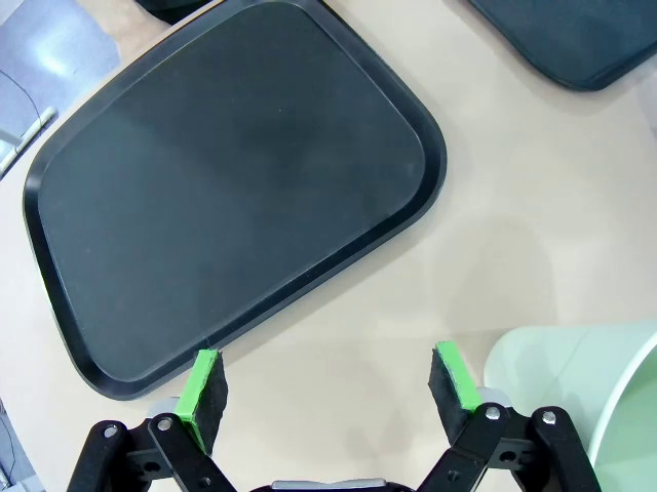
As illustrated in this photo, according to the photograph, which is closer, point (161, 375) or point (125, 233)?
point (161, 375)

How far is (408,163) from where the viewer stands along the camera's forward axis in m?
0.257

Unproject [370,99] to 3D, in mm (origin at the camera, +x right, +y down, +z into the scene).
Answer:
(32, -117, 266)

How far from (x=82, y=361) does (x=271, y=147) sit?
239mm

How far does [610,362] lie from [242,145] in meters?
0.267

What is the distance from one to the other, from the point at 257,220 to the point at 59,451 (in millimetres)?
312

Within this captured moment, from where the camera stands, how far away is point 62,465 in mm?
261

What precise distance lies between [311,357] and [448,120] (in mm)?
202

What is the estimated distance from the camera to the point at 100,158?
28.7cm

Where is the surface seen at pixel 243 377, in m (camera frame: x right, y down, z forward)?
(-0.060, 0.090, 0.254)

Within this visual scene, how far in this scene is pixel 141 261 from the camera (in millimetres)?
270

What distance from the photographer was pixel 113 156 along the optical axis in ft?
0.936

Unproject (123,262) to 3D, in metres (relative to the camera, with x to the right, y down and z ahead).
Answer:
(-0.165, 0.008, 0.271)

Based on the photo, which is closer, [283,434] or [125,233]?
[283,434]

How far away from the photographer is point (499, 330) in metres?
0.239

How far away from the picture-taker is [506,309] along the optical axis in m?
0.240

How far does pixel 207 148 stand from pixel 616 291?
345mm

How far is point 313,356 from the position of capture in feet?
0.822

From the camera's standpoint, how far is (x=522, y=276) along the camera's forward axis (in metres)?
0.241

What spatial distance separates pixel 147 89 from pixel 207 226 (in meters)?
0.152
